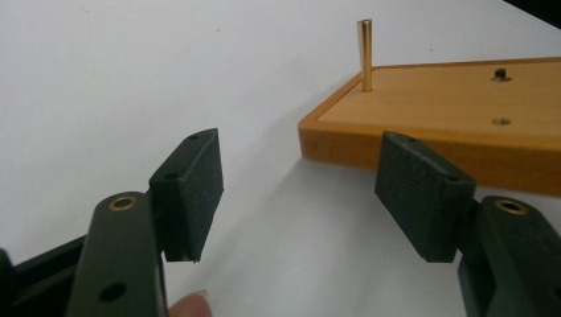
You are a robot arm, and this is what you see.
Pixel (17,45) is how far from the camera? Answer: 19.1cm.
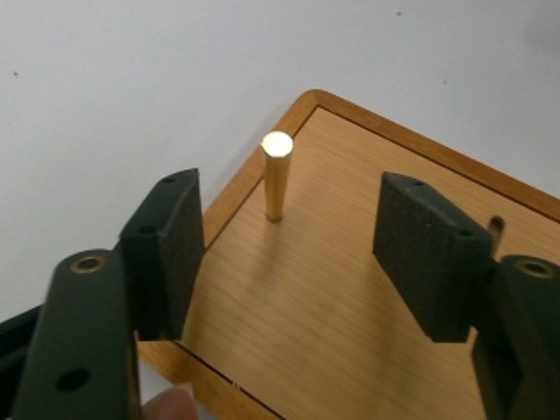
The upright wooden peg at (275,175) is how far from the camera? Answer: 11.3cm.
